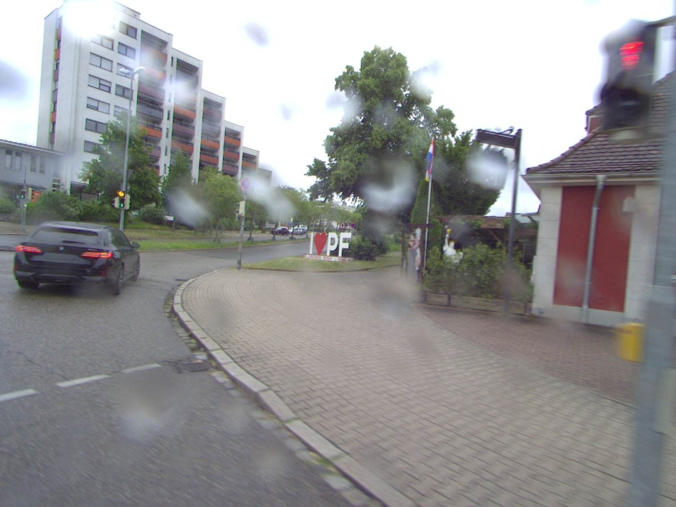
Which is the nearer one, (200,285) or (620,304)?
(620,304)

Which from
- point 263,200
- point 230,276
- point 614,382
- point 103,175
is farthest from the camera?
point 263,200

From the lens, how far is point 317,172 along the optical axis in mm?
31721

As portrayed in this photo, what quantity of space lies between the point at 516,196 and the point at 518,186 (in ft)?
0.73

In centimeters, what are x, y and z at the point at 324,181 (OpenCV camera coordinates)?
(-101, -528, 3209)

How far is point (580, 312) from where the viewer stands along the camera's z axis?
937 centimetres

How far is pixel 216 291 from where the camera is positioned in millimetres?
11523

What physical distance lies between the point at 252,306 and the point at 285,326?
2.39 m

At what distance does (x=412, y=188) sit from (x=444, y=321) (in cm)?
1166

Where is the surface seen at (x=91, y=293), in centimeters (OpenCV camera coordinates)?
(-493, 76, 854)

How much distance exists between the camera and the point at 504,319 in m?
9.13

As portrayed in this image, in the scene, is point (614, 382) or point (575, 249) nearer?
point (614, 382)

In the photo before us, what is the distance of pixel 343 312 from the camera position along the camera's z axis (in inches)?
366

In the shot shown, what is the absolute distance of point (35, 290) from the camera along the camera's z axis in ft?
30.9

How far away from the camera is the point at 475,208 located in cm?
1917

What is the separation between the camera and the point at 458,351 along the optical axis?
628 cm

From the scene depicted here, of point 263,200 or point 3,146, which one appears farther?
point 3,146

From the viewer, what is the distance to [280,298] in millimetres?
10960

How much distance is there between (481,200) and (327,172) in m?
15.5

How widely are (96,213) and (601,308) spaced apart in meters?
47.5

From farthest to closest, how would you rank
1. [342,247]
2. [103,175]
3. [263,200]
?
[263,200], [103,175], [342,247]

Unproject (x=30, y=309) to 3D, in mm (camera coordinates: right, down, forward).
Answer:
(-5355, 955, 7493)

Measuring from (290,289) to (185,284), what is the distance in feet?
10.9
